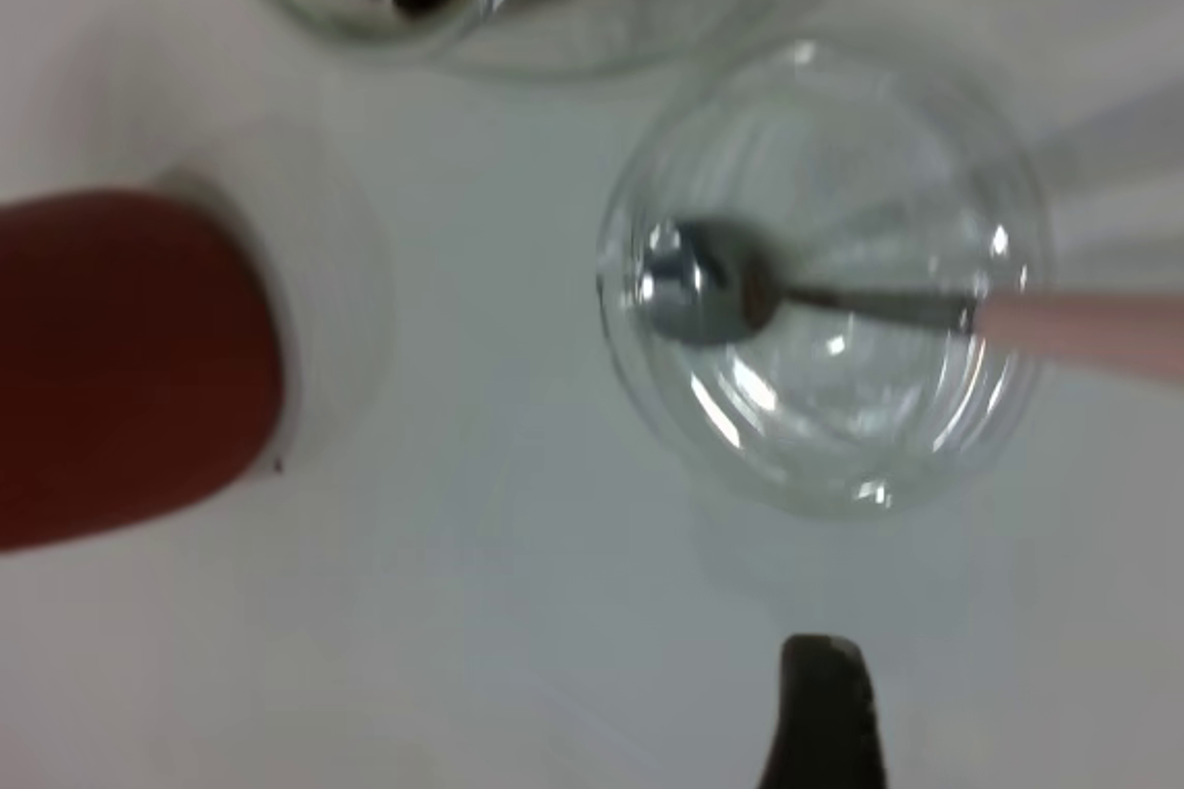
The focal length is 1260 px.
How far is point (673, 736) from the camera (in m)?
0.29
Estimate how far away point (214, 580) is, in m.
0.41
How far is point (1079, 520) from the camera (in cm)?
22.0
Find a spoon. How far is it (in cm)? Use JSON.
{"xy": [711, 288], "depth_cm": 25.7}
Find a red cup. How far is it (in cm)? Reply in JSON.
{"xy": [139, 348], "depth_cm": 32.0}
